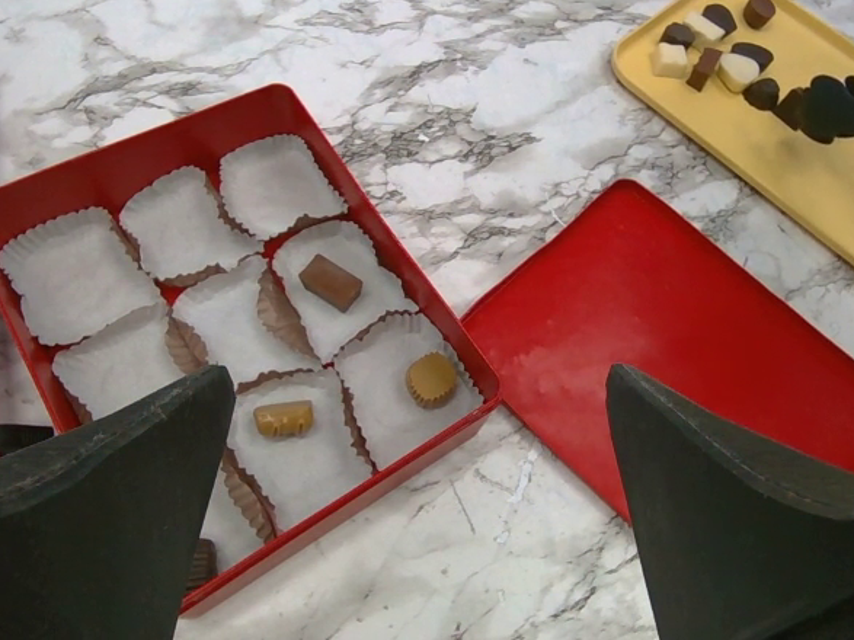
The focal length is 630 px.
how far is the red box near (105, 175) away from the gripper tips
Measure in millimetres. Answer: 317 mm
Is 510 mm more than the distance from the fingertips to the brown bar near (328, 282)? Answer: Yes
